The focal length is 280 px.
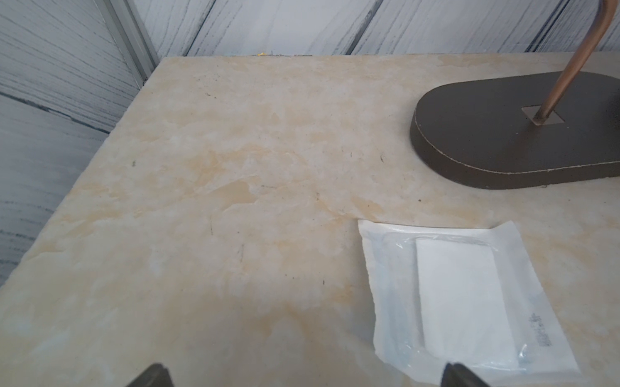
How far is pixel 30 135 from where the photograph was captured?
256 mm

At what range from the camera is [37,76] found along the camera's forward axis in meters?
0.262

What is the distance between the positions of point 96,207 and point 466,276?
0.912 feet

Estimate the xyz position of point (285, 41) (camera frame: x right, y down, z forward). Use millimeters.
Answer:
(-33, -180, 364)

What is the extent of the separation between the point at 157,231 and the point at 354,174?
162 millimetres

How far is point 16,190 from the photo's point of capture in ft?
0.798

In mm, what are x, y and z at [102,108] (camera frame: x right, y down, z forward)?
(-256, -98, 336)

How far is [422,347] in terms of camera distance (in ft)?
0.514

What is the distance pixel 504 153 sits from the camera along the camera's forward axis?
22.3 centimetres

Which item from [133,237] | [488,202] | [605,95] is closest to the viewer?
[133,237]

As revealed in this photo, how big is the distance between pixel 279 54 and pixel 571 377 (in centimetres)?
38.9

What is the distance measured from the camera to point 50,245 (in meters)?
0.193

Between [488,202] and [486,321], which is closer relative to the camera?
[486,321]

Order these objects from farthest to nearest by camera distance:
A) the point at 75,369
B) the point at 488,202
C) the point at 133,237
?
1. the point at 488,202
2. the point at 133,237
3. the point at 75,369

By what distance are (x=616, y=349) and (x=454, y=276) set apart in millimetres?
87

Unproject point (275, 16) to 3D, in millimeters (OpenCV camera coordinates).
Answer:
(-42, -198, 344)

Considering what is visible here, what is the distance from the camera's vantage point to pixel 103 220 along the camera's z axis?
0.208 m

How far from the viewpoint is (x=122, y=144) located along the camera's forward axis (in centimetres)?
26.2

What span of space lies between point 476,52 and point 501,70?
1.77 inches

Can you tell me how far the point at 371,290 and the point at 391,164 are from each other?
11.0cm

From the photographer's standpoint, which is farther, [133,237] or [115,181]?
[115,181]

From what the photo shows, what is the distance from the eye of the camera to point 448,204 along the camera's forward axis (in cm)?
21.9

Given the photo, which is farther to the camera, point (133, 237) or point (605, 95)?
point (605, 95)
